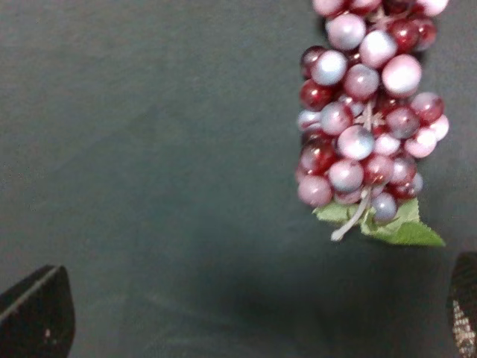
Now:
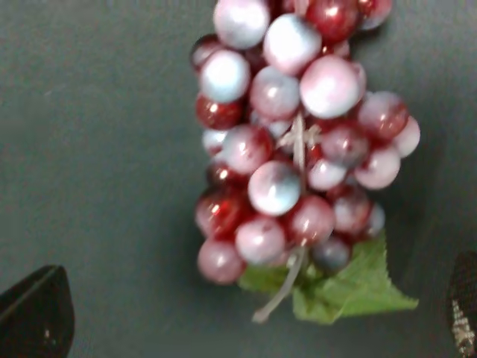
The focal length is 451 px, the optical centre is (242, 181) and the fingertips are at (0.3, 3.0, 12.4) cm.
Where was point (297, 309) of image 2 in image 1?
[364, 231]
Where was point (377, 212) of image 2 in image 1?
[418, 178]
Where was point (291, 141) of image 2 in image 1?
[362, 121]
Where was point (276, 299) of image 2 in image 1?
[350, 223]
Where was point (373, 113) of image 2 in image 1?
[421, 103]
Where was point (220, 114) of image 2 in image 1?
[319, 96]
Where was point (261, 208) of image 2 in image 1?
[348, 153]
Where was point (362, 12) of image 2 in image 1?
[419, 37]
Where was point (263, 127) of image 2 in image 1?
[348, 106]
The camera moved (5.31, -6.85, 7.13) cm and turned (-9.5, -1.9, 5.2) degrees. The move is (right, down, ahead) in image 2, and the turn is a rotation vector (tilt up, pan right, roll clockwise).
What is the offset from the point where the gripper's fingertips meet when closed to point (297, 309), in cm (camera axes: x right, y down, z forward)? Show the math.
Match in image 1: (364, 231)
Lens distortion: small
Corrected for the turn = (364, 231) rotated by (9.5, 1.9, -5.2) degrees = (381, 144)
Shift in y = 144 − 309 = -165 px
Pixels from centre = 144 − 181 = -37 px
Depth = (focal length × move down − pixels from centre × move ahead) / shift = (451 × (-6.85) − (-37) × 7.13) / (-165) = (-3089.35 − (-263.81)) / (-165) = -2825.54 / (-165) = 17.1 cm
Right of the camera = (x − centre x) × depth / focal length = (297 − 242) × 17.1 / 451 = 2.1 cm
Down from the camera = (y − centre y) × depth / focal length = (309 − 181) × 17.1 / 451 = 4.9 cm
From the fingertips = (right, down, depth) − fingertips = (2.1, 4.9, 17.1) − (0.3, 3.0, 12.4) = (1.8, 1.9, 4.7) cm
Would the fingertips close on that exact spot? no
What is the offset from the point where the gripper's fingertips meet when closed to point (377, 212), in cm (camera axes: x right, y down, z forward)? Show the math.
Match in image 1: (418, 178)
Lens distortion: small
Corrected for the turn = (418, 178) rotated by (9.5, 1.9, -5.2) degrees = (434, 85)
Shift in y = 85 − 212 = -127 px
Pixels from centre = 85 − 181 = -96 px
Depth = (focal length × move down − pixels from centre × move ahead) / shift = (451 × (-6.85) − (-96) × 7.13) / (-127) = (-3089.35 − (-684.48)) / (-127) = -2404.87 / (-127) = 18.9 cm
Right of the camera = (x − centre x) × depth / focal length = (377 − 242) × 18.9 / 451 = 5.7 cm
Down from the camera = (y − centre y) × depth / focal length = (212 − 181) × 18.9 / 451 = 1.3 cm
From the fingertips = (right, down, depth) − fingertips = (5.7, 1.3, 18.9) − (0.3, 3.0, 12.4) = (5.4, -1.7, 6.5) cm
Would the fingertips close on that exact spot? no
